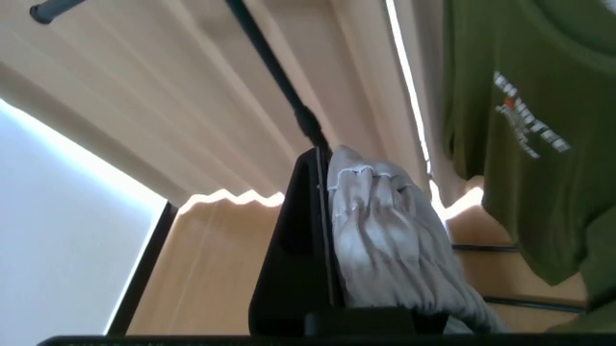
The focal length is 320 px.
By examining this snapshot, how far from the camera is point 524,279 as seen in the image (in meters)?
0.967

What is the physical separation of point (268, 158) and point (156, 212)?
835 millimetres

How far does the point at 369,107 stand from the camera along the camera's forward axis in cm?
80.8

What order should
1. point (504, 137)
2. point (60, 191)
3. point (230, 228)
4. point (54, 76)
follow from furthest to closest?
point (230, 228) → point (60, 191) → point (54, 76) → point (504, 137)

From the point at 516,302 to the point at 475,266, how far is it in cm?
14.5

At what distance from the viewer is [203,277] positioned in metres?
1.507

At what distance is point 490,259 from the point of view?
1.040 m

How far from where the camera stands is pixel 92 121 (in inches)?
48.72

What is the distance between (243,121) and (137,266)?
1057 millimetres

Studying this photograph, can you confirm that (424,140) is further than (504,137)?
Yes

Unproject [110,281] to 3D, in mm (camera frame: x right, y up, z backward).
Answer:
(-912, -508, -1443)

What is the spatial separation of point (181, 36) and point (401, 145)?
25.04 inches

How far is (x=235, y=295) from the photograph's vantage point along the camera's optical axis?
1382mm

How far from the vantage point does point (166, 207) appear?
1.690m

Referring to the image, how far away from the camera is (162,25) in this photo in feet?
2.408

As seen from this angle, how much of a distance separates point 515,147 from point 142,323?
1.730 metres

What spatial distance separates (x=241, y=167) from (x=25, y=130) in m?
0.806

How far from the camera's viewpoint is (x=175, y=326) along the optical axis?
144.0 centimetres

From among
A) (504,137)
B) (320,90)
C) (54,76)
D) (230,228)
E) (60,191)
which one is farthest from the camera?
(230,228)

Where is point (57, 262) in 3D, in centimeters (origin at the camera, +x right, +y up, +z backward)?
(-101.4, -37.1, -126.1)

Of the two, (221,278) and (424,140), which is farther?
(221,278)

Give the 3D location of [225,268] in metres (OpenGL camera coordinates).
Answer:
(-0.381, -0.456, -1.477)

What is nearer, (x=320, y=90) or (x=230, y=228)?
(x=320, y=90)
